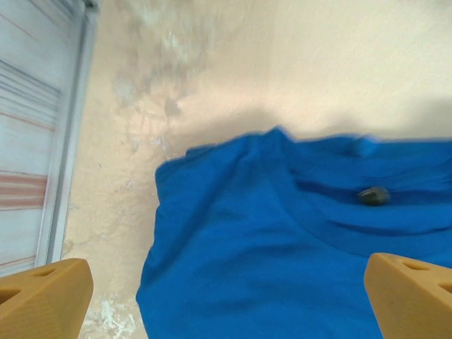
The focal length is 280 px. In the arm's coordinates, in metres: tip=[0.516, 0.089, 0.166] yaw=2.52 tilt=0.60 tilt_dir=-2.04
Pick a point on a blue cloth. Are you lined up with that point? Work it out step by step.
Blue cloth: at (267, 236)
Going straight down, the gripper lands at: (240, 237)
Error right in the image ≈ 0.018 m
Error up in the image ≈ 0.001 m
Image right, in the arm's axes = (cos(yaw), sin(yaw)) = (cos(2.52), sin(2.52)) = (-0.813, 0.582)
Image up, in the arm's axes = (-sin(yaw), cos(yaw)) = (-0.582, -0.813)
Move = error right * image right + error up * image up = 0.018 * (-0.813, 0.582) + 0.001 * (-0.582, -0.813) = (-0.015, 0.010) m
Target = tip + move = (0.516, 0.089) + (-0.015, 0.010) = (0.501, 0.099) m
Distance to move = sqrt((-0.015)^2 + 0.010^2) = 0.018 m
Lined up (within 0.02 m)? 0.018 < 0.02, so yes
